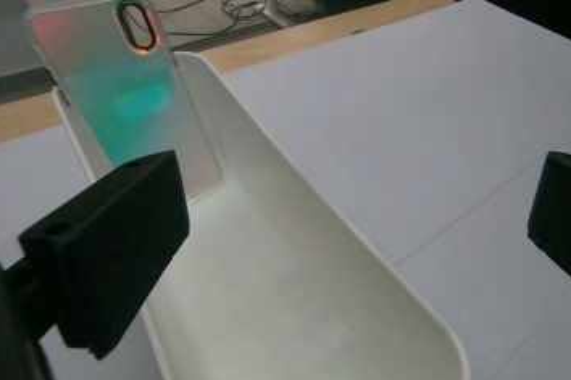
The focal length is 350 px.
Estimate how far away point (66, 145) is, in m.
0.32
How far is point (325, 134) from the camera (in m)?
0.36
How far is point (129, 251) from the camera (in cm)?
6.7
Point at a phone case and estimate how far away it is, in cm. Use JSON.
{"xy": [104, 50], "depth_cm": 22.4}
